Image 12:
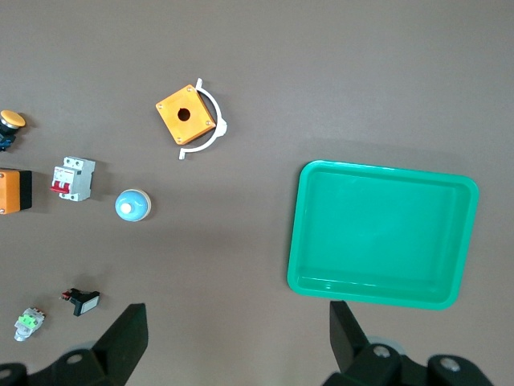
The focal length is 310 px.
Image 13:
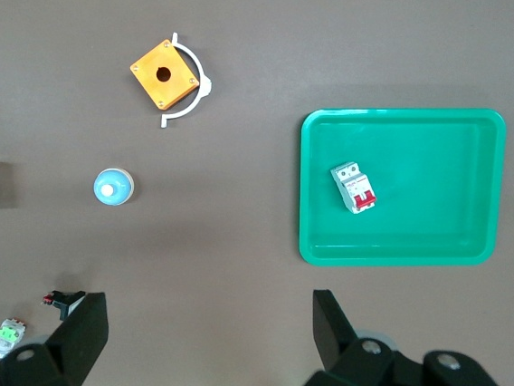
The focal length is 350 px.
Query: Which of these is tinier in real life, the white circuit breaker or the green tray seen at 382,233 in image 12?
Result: white circuit breaker
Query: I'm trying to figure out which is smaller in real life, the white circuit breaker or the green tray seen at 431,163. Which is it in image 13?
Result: white circuit breaker
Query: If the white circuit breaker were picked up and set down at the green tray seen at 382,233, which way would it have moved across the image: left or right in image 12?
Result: right
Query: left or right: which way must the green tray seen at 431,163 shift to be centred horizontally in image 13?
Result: left
